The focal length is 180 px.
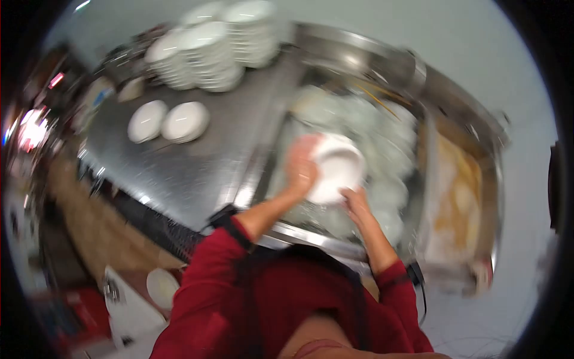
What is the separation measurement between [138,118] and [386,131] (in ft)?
3.19

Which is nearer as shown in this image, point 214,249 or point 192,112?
point 214,249

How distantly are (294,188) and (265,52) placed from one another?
0.56m

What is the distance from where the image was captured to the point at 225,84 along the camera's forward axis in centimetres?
55.7

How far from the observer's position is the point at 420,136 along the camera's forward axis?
0.50 meters

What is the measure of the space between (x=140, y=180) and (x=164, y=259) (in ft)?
3.27

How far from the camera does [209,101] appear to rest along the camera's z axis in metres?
0.65

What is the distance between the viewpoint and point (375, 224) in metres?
0.40

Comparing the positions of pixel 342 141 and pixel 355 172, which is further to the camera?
pixel 355 172

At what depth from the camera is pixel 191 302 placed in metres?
0.20

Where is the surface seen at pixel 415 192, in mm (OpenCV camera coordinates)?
(448, 18, 501)

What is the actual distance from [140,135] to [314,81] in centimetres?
69.9

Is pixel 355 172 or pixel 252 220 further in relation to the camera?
pixel 355 172

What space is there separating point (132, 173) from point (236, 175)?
57.2 centimetres

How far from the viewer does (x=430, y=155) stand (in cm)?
47.7

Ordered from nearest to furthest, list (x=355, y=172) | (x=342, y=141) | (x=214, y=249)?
(x=214, y=249) → (x=342, y=141) → (x=355, y=172)

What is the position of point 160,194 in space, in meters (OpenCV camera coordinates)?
(-0.479, 0.031, 0.604)

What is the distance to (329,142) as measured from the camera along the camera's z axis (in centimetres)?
39.7

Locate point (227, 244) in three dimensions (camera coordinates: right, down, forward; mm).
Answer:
(-100, 104, 310)

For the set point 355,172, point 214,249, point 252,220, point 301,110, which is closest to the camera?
point 214,249

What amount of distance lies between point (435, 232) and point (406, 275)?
34.3cm

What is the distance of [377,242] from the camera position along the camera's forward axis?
384 millimetres

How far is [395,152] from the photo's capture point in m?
0.54
